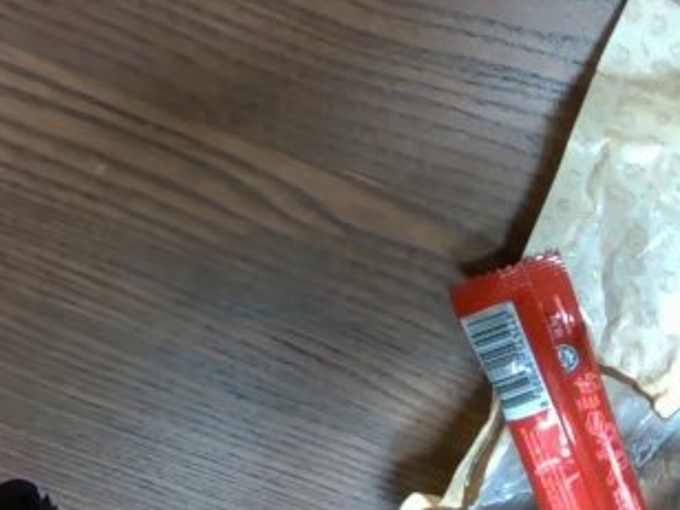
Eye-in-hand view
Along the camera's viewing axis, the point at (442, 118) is 205 mm out.
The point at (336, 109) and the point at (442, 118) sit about 30 mm from each other.
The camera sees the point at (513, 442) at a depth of 205 mm.
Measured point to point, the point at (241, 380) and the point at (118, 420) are 45 mm apart.
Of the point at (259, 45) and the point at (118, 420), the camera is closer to the point at (259, 45).
